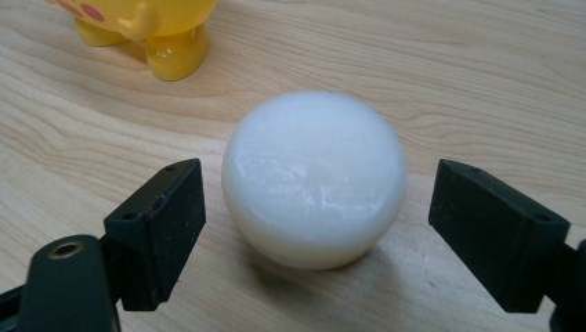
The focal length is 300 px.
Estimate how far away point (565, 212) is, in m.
0.13
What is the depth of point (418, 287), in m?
0.11
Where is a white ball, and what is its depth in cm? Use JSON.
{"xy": [314, 174], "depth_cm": 9.8}
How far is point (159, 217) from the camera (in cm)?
6.8
